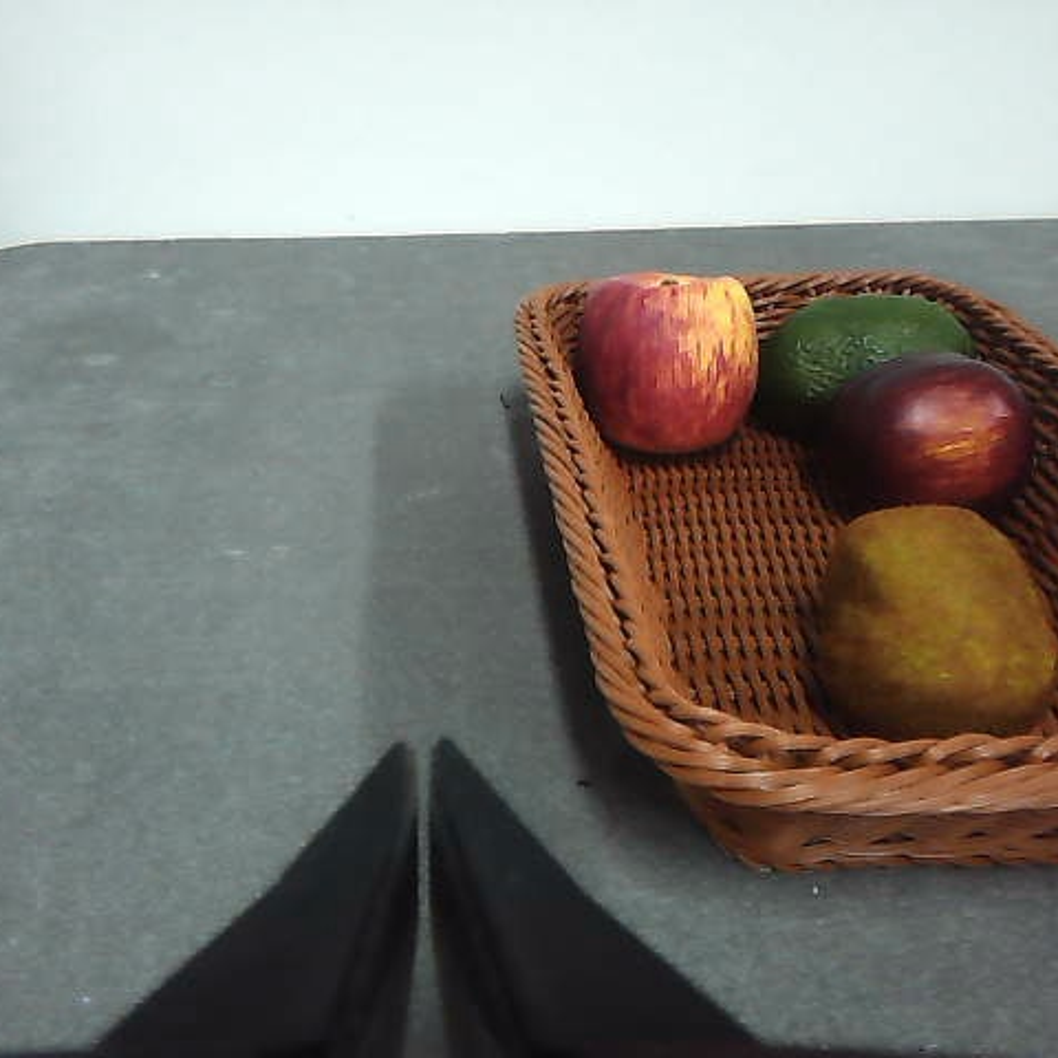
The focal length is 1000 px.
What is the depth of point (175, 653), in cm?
32.7
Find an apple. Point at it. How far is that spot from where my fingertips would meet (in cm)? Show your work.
Where the fingertips would meet: at (432, 770), depth ≈ 12.3 cm
Apple: at (666, 360), depth ≈ 37.0 cm
Forward = object depth − fingertip depth = 37.0 − 12.3 = 24.7 cm
Right of the fingertips ≈ 8.9 cm
Down from the fingertips ≈ -9.3 cm
Total distance = √(forward² + right² + down²) = √(24.7² + 8.9² + (-9.3)²) = 27.9 cm
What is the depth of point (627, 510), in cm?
36.5
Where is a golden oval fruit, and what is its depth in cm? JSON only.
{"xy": [933, 618], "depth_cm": 25.0}
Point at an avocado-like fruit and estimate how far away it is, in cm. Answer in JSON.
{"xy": [856, 347], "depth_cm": 38.4}
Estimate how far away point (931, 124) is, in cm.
69.0
